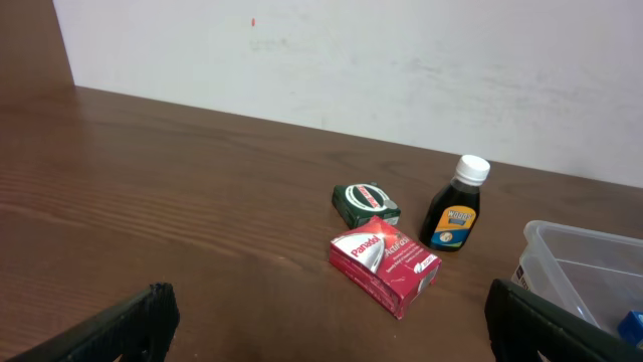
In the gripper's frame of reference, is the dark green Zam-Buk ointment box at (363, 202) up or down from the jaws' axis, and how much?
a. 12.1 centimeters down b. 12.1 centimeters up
a
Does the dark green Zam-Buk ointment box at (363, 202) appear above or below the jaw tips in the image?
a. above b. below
a
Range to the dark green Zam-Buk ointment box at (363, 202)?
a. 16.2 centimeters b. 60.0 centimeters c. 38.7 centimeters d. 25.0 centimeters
c
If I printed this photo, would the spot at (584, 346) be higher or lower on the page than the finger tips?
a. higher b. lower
b
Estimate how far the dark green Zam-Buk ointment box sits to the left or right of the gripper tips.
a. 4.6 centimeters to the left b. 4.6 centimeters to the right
b
